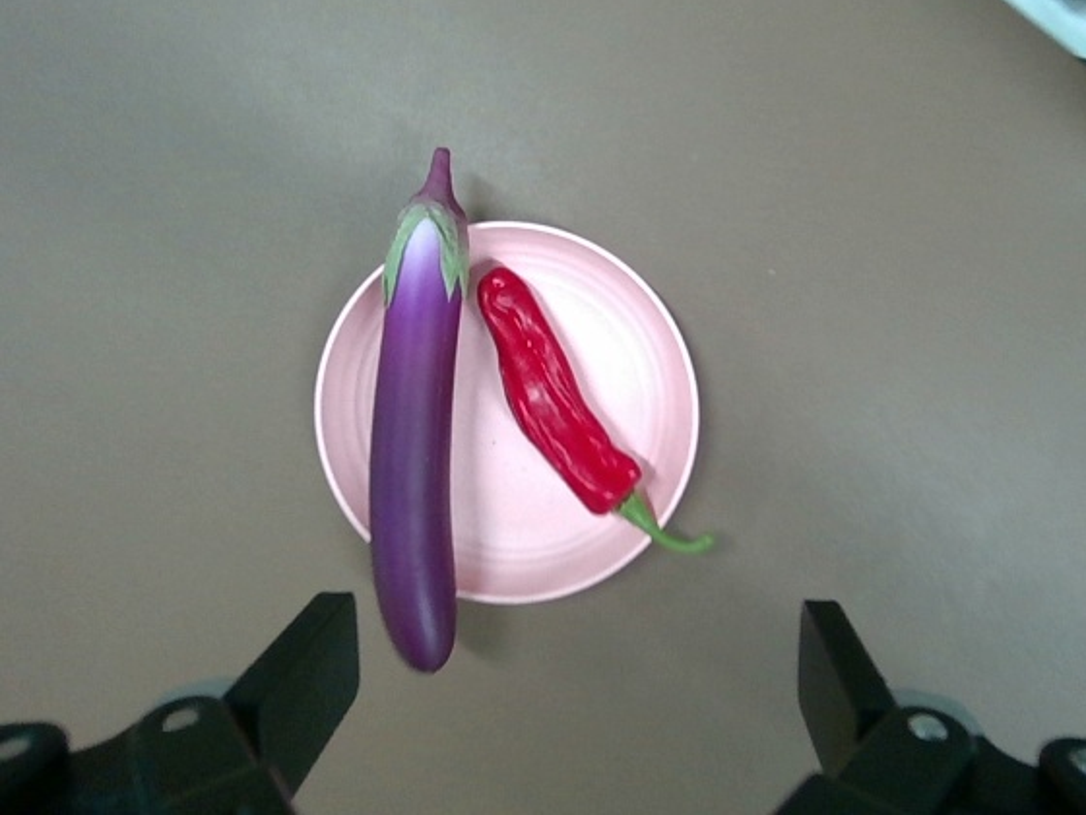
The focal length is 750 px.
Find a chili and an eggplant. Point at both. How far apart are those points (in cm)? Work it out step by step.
Chili: at (553, 412), depth ~ 37.9 cm
Eggplant: at (417, 455), depth ~ 35.4 cm
Difference in the image plane ~ 6.4 cm
Depth difference = 37.9 - 35.4 = 2.5 cm
Straight-line distance = sqrt(difference in the image plane**2 + depth difference**2) = sqrt(6.4**2 + 2.5**2) = 6.9 cm
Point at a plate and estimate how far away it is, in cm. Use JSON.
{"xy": [631, 359], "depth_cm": 40.1}
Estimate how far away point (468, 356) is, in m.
0.405
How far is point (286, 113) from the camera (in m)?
0.400
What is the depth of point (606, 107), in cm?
40.1
